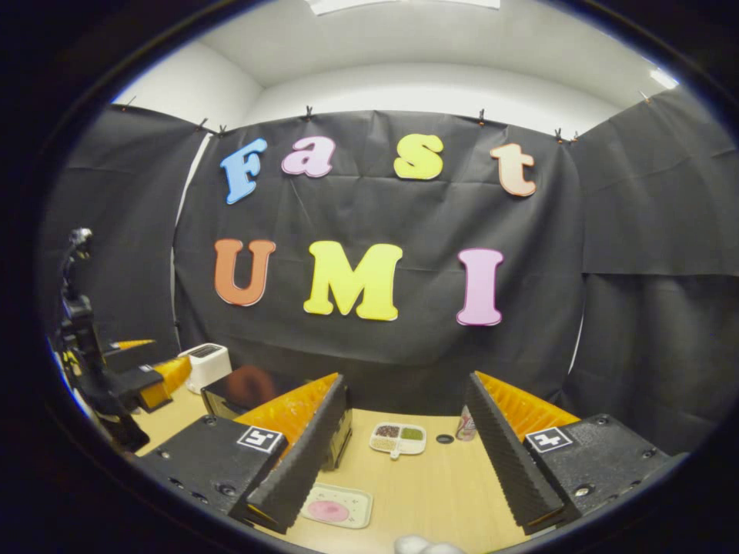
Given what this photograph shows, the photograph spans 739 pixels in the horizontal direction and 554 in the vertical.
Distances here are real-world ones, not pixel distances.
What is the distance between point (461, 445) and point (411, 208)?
2.957 feet

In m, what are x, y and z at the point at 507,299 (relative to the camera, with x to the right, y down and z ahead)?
(0.466, 0.087, 0.743)

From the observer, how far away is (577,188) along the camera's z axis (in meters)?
0.684

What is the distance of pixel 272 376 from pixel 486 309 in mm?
718

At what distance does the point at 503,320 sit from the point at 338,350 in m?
0.593

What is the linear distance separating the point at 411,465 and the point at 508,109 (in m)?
1.621

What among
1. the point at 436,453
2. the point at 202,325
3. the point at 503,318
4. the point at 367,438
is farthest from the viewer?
the point at 202,325

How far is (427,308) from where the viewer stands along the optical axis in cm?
80.0

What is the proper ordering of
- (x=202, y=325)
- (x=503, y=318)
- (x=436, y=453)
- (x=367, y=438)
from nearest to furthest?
(x=436, y=453) < (x=367, y=438) < (x=503, y=318) < (x=202, y=325)

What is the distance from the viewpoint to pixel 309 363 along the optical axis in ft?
2.839

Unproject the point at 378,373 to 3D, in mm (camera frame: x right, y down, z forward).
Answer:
(23, 388, 819)

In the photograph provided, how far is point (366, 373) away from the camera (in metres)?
0.826

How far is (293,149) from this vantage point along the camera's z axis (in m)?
0.940

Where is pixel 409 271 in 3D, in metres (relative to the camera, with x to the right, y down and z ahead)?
(0.135, -0.019, 0.823)

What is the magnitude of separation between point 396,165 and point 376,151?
11.0cm

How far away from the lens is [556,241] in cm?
70.5

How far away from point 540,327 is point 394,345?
0.529m

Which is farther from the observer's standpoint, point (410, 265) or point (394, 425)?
point (410, 265)

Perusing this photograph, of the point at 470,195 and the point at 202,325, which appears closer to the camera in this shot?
the point at 470,195

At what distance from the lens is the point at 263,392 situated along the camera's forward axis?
0.523 meters

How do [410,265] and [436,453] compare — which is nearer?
[436,453]

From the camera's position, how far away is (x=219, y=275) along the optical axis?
940mm

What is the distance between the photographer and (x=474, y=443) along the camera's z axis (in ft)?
1.707
